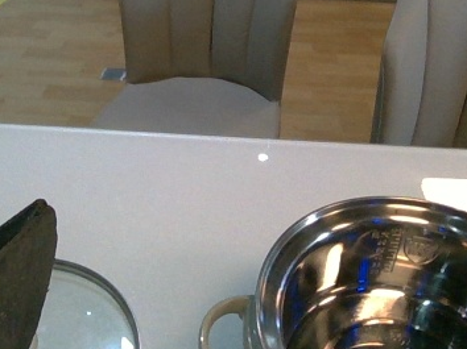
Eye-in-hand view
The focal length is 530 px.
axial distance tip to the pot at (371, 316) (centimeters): 21
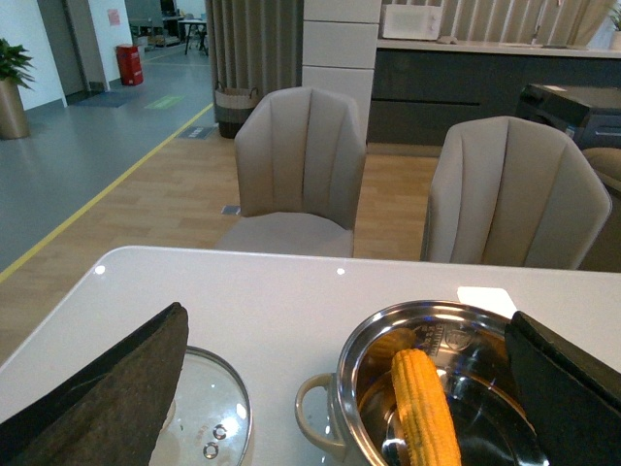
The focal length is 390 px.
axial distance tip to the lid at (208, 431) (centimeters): 20
